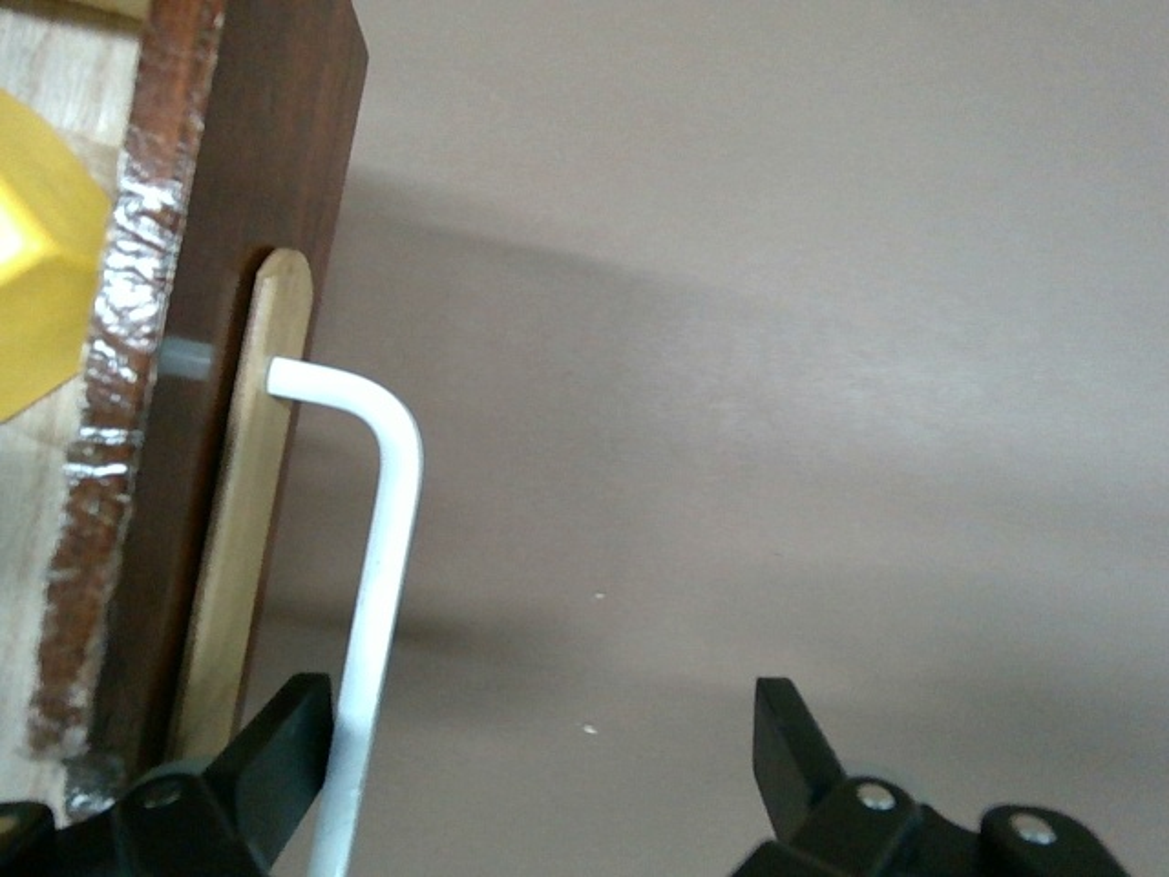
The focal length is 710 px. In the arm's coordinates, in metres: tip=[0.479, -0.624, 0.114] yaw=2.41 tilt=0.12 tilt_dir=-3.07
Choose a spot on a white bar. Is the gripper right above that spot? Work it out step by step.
White bar: at (302, 382)
Where the gripper would land: (539, 601)
Gap right in the picture ≈ -0.048 m
Gap up in the picture ≈ 0.076 m
Picture right, in the arm's axes = (cos(yaw), sin(yaw)) = (cos(2.41), sin(2.41)) = (-0.744, 0.668)
Picture up, in the arm's axes = (-sin(yaw), cos(yaw)) = (-0.668, -0.744)
Move = gap right × picture right + gap up × picture up = -0.048 × (-0.744, 0.668) + 0.076 × (-0.668, -0.744) = (-0.015, -0.089) m
New position = tip + move = (0.479, -0.624) + (-0.015, -0.089) = (0.464, -0.713) m
Length of the move = √((-0.015)² + (-0.089)²) = 0.090 m
Lined up (within 0.02 m)? 0.090 ≥ 0.02, so no
